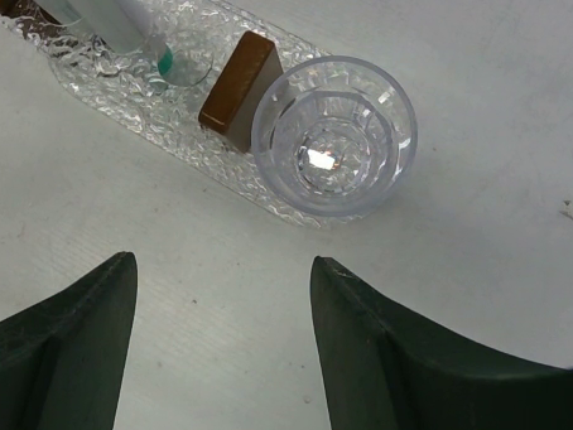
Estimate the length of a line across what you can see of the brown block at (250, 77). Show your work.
Physical size: about 5.8 cm
Edge pixels: (222, 135), (269, 41)
Size in pixels = sqrt((269 - 222)^2 + (135 - 41)^2) = 105 px
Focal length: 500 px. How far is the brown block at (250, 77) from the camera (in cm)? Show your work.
Depth = focal length * physical size / size in pixels = 500 * 5.8 / 105 = 27.6 cm
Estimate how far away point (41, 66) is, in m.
0.392
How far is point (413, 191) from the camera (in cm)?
33.2
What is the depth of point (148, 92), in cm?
36.6
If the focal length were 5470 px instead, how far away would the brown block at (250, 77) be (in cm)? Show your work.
Depth = focal length * physical size / size in pixels = 5470 * 5.8 / 105 = 302.2 cm
